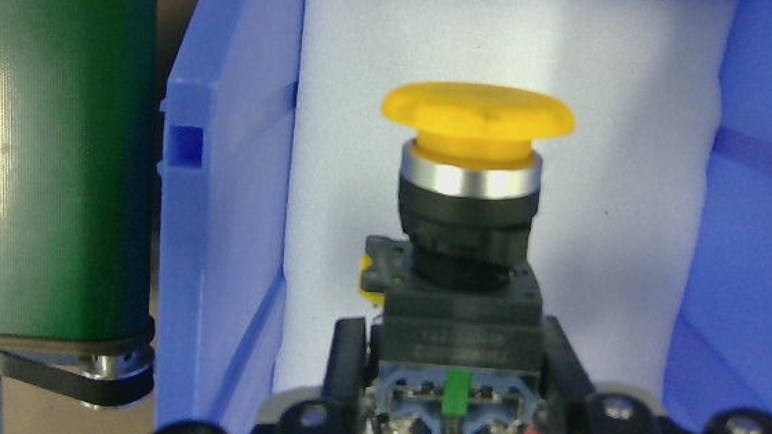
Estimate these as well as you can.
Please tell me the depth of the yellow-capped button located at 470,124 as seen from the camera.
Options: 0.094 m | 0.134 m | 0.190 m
0.134 m
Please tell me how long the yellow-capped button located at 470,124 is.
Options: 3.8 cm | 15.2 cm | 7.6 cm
3.8 cm
